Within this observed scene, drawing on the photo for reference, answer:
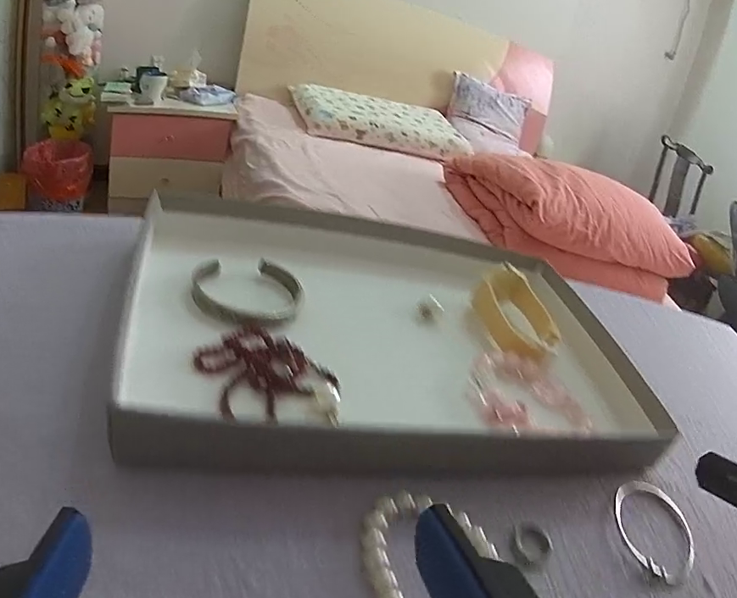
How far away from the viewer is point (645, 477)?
297 mm

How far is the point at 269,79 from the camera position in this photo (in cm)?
198.7

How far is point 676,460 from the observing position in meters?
0.33

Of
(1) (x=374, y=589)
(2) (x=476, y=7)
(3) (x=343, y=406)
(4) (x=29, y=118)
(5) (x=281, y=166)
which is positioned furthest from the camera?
(2) (x=476, y=7)

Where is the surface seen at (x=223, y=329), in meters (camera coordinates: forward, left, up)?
(0.279, 0.080, -0.016)

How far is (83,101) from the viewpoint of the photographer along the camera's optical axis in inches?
64.58

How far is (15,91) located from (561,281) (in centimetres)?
210.2

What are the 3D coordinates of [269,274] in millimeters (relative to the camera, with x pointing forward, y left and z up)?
(336, 64, 17)

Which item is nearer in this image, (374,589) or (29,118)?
(374,589)

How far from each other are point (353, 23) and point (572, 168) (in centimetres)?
108.9

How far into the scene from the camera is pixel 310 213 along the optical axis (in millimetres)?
375

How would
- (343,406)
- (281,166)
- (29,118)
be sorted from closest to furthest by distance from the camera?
(343,406) < (281,166) < (29,118)

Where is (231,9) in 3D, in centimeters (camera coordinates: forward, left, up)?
(183.9, 47.9, 120.0)

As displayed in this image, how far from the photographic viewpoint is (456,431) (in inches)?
8.60

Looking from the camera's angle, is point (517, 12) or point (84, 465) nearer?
point (84, 465)

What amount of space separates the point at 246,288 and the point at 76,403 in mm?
137

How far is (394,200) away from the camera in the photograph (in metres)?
1.45

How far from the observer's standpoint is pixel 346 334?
12.26 inches

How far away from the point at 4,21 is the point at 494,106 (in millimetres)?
1999

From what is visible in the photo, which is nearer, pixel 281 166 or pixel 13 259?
pixel 13 259

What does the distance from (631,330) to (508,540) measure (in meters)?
0.34

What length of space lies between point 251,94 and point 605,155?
2046mm

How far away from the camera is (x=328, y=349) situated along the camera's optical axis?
294 mm
